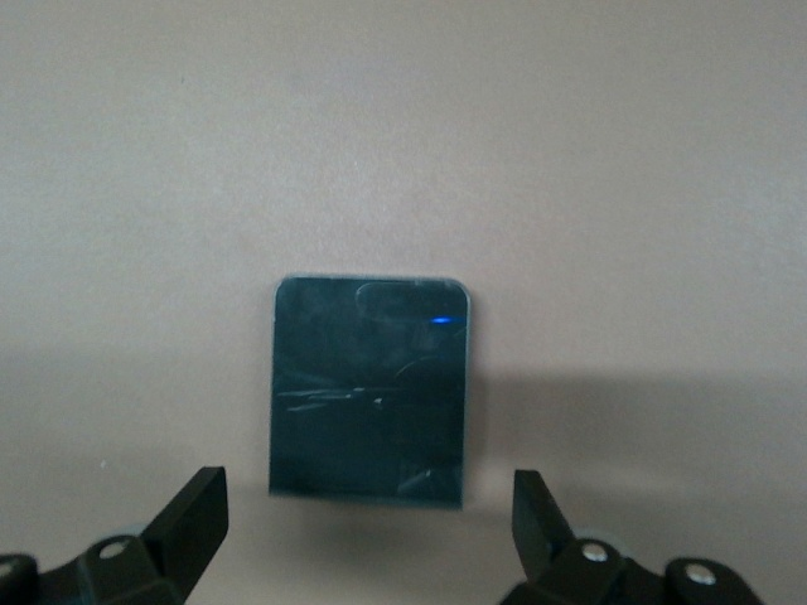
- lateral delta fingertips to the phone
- left: 0.3cm
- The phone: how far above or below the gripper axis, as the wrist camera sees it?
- up: 2.6cm
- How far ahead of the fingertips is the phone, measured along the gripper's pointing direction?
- approx. 2.0cm
